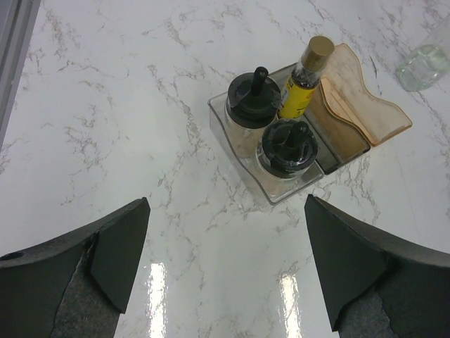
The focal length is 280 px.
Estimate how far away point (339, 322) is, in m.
0.104
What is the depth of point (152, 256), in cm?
34.6
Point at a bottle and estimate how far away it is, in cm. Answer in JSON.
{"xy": [304, 80], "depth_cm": 32.4}
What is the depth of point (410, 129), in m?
0.455
